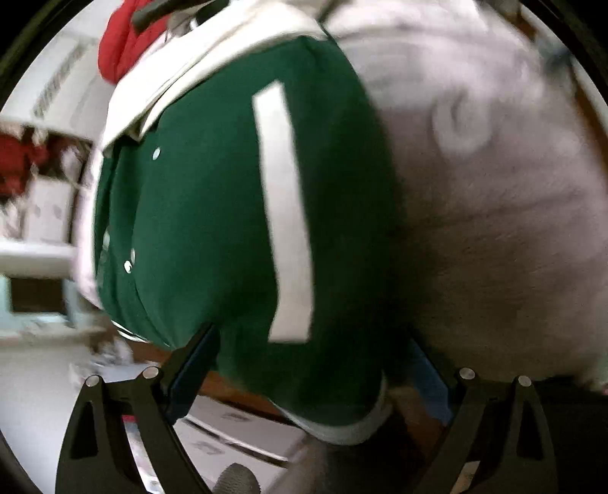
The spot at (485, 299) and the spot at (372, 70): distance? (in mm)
185

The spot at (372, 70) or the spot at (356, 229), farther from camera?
spot at (372, 70)

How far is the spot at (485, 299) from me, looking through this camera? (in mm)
107

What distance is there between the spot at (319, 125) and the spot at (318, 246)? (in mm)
69

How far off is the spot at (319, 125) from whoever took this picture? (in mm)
115

